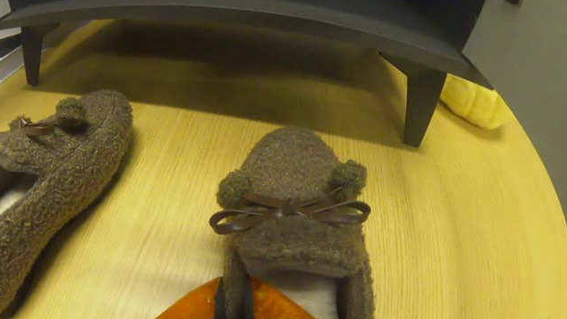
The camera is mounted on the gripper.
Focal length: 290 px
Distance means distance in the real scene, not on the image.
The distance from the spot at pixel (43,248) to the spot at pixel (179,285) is 0.10 m.
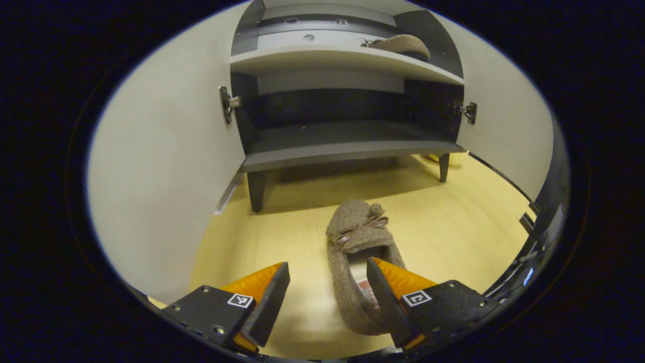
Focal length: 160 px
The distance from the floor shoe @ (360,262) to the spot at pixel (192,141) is 0.27 m.
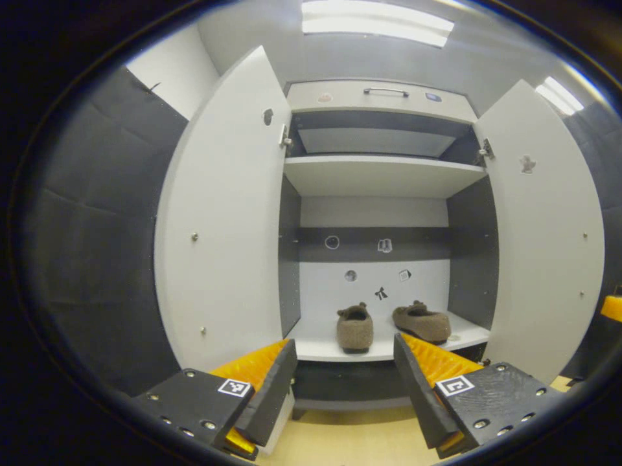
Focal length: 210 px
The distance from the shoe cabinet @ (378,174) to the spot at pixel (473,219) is 0.31 m.
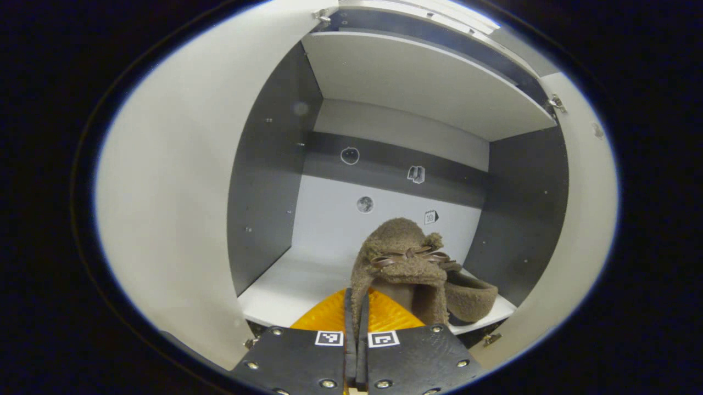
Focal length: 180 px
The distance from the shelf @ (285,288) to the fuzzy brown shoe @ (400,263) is 0.23 m.
